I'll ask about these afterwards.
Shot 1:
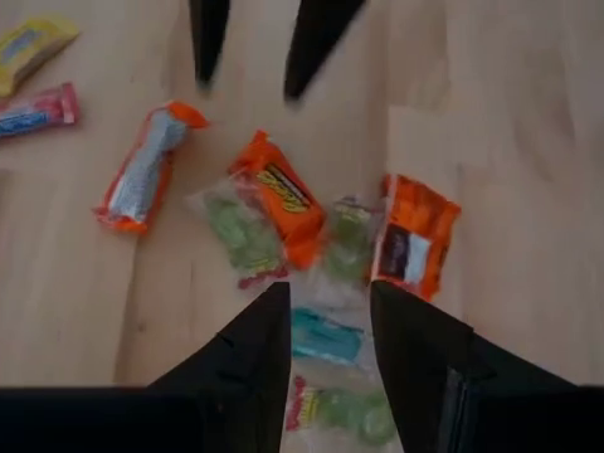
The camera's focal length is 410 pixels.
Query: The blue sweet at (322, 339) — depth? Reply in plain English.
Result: About 0.21m.
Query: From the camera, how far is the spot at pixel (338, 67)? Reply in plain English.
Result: Close to 0.27m.
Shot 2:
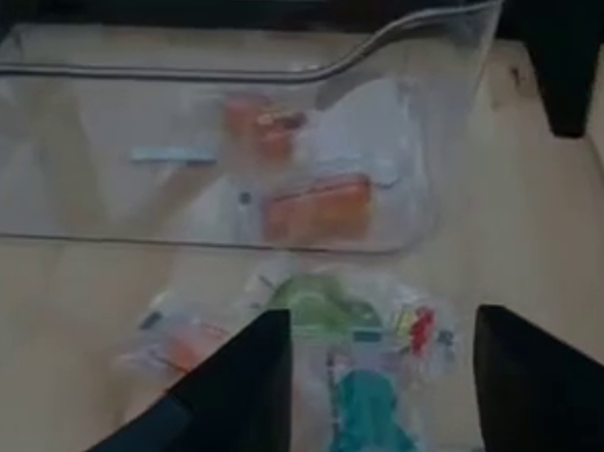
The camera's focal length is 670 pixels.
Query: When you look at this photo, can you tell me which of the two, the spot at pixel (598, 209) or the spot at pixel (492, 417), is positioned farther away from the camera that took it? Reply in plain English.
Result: That would be the spot at pixel (598, 209).
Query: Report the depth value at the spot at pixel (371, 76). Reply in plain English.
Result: Roughly 0.21m from the viewpoint.
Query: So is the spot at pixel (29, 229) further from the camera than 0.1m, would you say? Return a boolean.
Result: true
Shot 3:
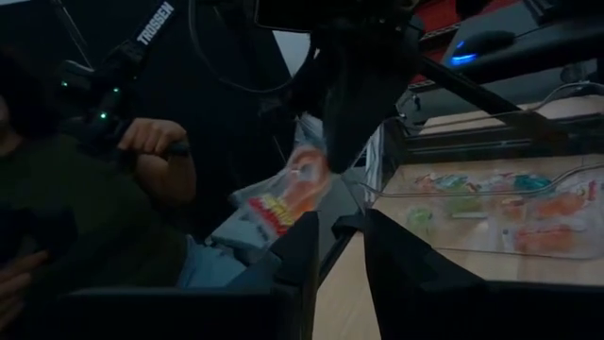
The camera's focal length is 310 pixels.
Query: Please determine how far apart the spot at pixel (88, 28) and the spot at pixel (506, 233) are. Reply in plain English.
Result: My estimate is 1.80m.
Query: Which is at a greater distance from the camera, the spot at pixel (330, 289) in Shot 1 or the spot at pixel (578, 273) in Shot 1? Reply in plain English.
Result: The spot at pixel (578, 273) in Shot 1 is further.
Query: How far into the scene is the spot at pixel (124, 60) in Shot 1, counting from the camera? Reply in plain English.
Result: I'd estimate 0.24m.
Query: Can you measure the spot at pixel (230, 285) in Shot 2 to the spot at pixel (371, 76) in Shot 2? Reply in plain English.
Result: My estimate is 0.10m.
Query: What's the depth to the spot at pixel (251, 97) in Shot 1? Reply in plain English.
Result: About 0.25m from the camera.
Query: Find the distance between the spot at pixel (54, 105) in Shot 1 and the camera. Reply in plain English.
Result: Its depth is about 0.22m.
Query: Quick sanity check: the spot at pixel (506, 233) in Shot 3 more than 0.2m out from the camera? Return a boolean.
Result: true
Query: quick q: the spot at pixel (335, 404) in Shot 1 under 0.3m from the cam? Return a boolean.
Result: true
